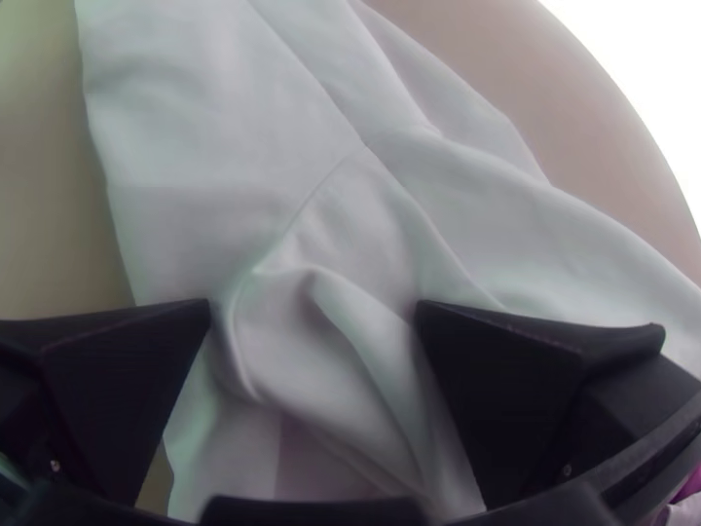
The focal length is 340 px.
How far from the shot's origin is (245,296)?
3.62 inches

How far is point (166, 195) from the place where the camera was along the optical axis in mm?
90

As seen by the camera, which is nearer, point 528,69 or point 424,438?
point 424,438

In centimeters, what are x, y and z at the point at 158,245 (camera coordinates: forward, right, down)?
(9.0, -5.8, -0.4)

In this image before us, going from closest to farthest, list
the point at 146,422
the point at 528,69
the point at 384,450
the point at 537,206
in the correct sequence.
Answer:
the point at 146,422 → the point at 384,450 → the point at 537,206 → the point at 528,69

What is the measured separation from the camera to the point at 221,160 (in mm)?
95

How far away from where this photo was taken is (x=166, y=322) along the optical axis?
73 mm

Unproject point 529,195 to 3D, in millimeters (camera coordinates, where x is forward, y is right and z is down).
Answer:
(109, 66, -23)

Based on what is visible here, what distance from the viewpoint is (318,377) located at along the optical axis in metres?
0.092

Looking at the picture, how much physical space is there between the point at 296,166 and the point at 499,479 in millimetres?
109

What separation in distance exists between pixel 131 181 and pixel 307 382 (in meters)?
0.083

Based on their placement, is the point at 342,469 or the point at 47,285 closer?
the point at 342,469

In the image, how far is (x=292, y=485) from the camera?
8.6 centimetres

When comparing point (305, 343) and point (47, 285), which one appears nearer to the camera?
point (305, 343)

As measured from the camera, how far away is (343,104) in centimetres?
11.2

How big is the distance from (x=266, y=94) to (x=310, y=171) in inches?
1.35

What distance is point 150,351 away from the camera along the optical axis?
0.067 m

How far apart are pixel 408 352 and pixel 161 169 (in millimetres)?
96

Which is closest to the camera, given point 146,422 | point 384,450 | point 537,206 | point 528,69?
point 146,422

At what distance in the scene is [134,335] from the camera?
60 mm

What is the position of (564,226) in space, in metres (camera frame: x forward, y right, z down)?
(0.110, 0.083, -0.011)

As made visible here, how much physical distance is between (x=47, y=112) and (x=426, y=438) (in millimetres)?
267

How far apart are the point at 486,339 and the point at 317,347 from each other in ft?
0.155
